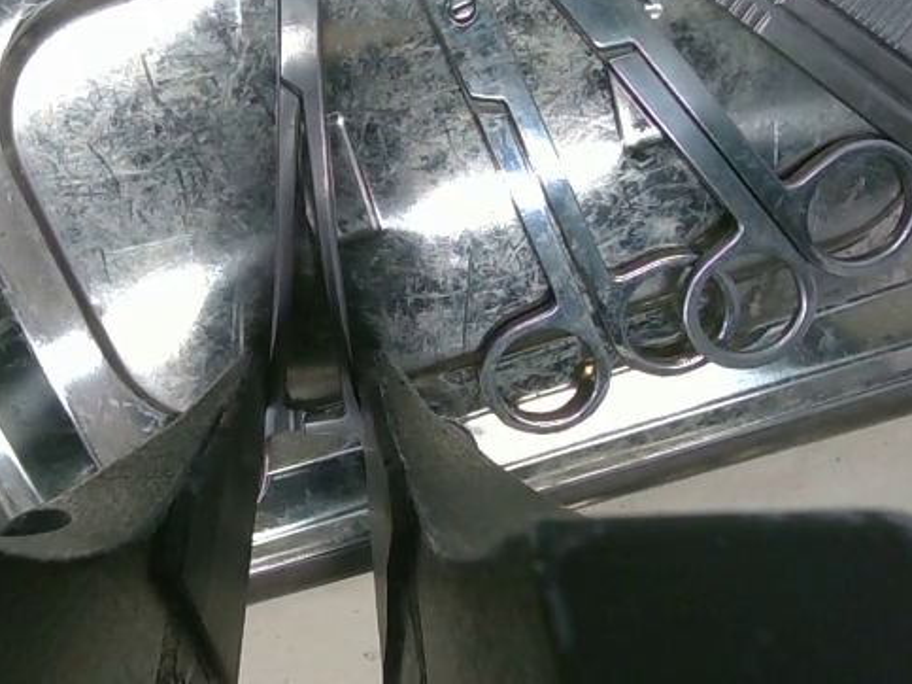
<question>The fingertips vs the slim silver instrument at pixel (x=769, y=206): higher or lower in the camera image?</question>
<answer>Lower</answer>
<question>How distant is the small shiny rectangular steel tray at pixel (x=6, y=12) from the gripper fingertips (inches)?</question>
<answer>Around 3.3 inches</answer>
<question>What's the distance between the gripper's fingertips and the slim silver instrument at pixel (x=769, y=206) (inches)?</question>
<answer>Around 3.5 inches</answer>
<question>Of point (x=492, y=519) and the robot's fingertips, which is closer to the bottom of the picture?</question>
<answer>Point (x=492, y=519)</answer>
